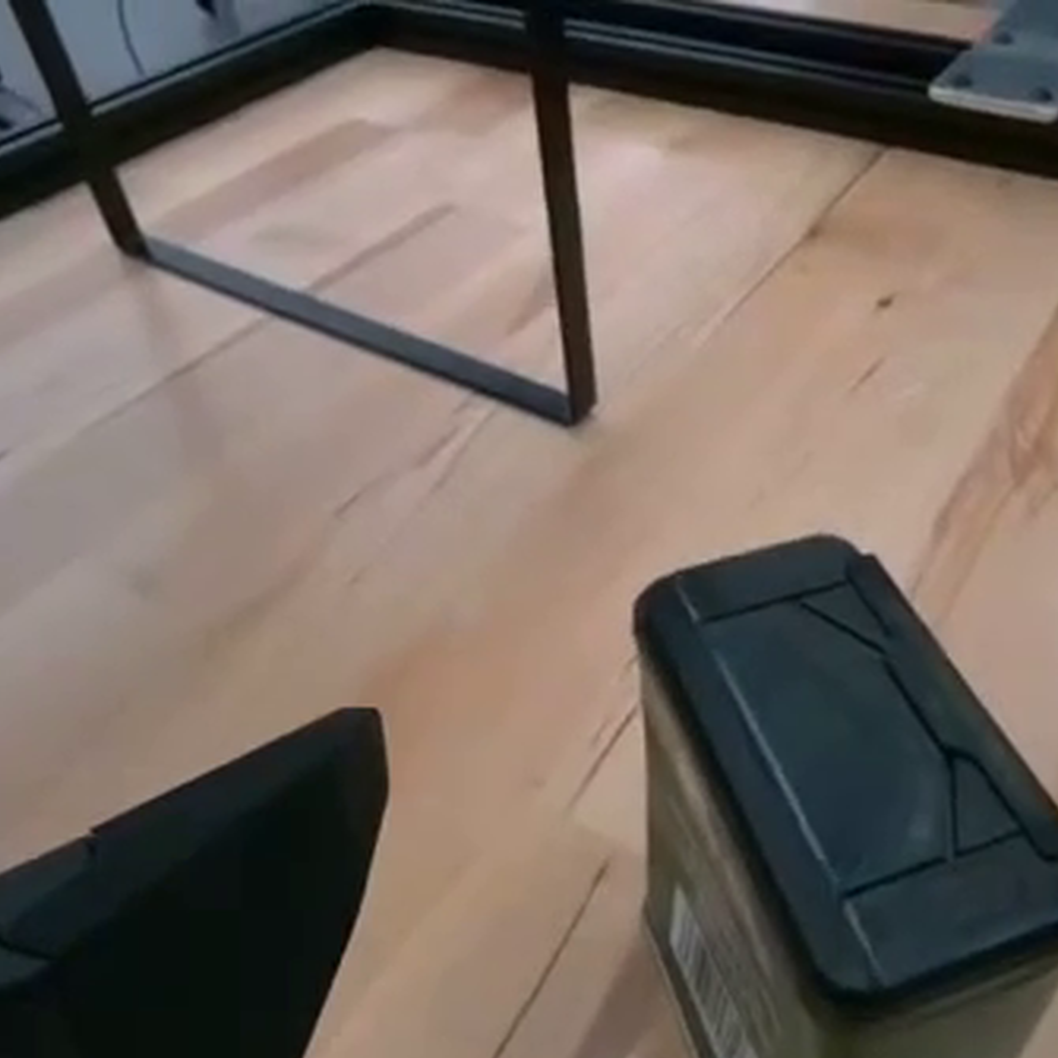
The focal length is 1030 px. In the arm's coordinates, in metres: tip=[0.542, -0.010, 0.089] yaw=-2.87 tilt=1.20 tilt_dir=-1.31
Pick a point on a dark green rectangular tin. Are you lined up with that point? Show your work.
Dark green rectangular tin: pixel (860, 829)
Spot straight below the gripper: (747, 757)
Offset right in the image ~ 0.011 m
Offset up in the image ~ -0.010 m
Image right, in the arm's axes = (cos(yaw), sin(yaw)) = (cos(-2.87), sin(-2.87)) = (-0.963, -0.268)
Image up, in the arm's axes = (-sin(yaw), cos(yaw)) = (0.268, -0.963)
Move = offset right * image right + offset up * image up = 0.011 * (-0.963, -0.268) + (-0.010) * (0.268, -0.963) = (-0.013, 0.007) m
Target = tip + move = (0.542, -0.010) + (-0.013, 0.007) = (0.529, -0.003) m
Length of the move = sqrt((-0.013)**2 + 0.007**2) = 0.015 m
Lined up (within 0.02 m)? 0.015 < 0.02, so yes
